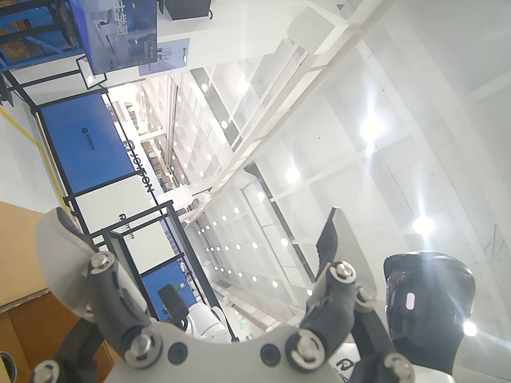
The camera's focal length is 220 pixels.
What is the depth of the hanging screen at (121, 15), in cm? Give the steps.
True size ≈ 81.1 cm
Edges: (74, 15), (156, 15)
Size in pixels = 156 - 74 = 82 px
Distance = focal length * true size / size in pixels = 220 * 81.1 / 82 = 217.6 cm
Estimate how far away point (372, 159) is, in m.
4.511
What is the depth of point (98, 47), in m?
2.288
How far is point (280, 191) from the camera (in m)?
6.023
